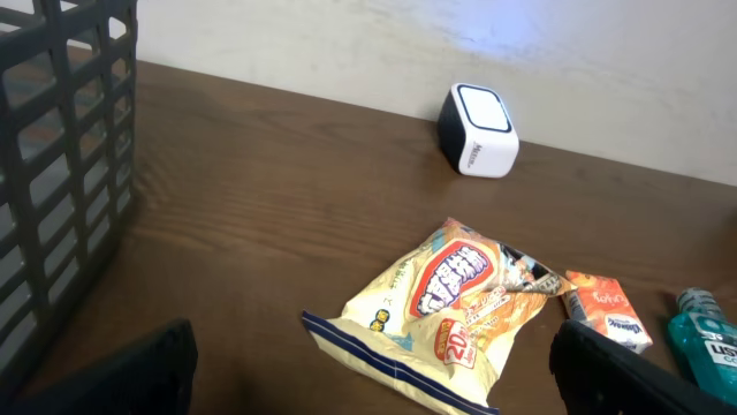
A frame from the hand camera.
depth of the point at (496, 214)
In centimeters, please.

Around 46.0 cm.

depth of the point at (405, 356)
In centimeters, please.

Around 22.2 cm.

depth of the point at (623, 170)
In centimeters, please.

Around 70.0 cm.

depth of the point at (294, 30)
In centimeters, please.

Around 52.7 cm.

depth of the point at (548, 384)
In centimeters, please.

Around 29.0 cm.

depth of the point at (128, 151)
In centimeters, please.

Around 24.2 cm.

